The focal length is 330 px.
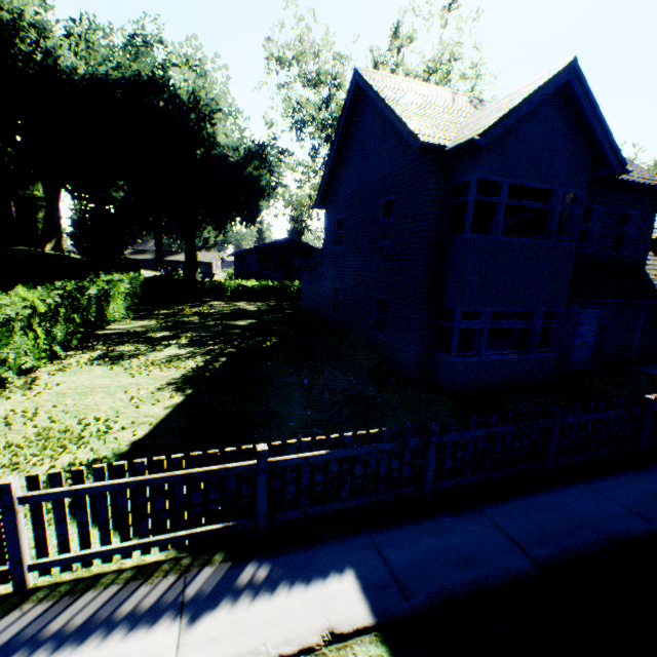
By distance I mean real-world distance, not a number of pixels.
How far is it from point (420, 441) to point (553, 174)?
9.12m

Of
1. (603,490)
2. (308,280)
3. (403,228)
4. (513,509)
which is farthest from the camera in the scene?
(308,280)

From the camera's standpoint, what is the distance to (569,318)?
12.6m

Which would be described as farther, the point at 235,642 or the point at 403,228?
the point at 403,228

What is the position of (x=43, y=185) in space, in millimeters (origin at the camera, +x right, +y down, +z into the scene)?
(-35257, -17724, 40656)

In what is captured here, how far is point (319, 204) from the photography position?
18703 mm

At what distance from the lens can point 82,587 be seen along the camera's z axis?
3.44m

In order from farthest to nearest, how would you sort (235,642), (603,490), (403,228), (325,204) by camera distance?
1. (325,204)
2. (403,228)
3. (603,490)
4. (235,642)

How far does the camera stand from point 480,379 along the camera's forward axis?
9.95m

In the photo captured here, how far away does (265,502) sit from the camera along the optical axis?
416 cm

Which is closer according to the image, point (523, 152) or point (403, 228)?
point (523, 152)

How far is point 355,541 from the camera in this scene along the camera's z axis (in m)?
4.18

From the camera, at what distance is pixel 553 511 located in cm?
487

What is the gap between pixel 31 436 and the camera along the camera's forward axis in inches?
251

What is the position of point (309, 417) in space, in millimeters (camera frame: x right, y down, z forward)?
(-450, 2105, 7789)

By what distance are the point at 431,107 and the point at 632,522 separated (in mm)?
12756

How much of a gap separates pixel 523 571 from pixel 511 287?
7.72 meters

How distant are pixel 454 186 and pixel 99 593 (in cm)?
1120

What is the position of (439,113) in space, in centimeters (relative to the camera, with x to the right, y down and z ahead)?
(386, -745, 1138)

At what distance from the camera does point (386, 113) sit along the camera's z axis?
1084 centimetres

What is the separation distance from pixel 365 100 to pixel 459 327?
1048 cm

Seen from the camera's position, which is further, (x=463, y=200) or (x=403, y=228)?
(x=403, y=228)

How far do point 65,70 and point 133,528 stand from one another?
39560 millimetres
